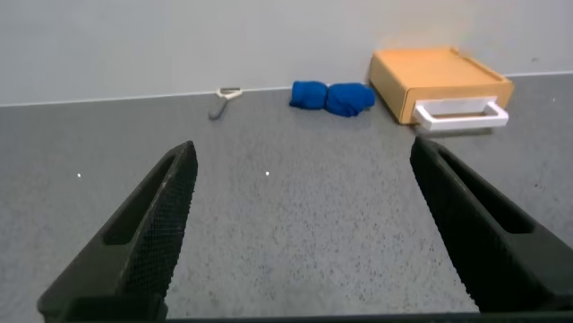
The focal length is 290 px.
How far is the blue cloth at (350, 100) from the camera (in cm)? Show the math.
Actual span ≈ 9.6 cm
Endpoints: (327, 100), (374, 100)
Span in pixels = 374 - 327 = 47 px
Distance from the camera = focal length × actual span / span in pixels = 290 × 9.6 / 47 = 59.2 cm
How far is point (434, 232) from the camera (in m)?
0.360
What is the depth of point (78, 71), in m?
0.678
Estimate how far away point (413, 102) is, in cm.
52.6
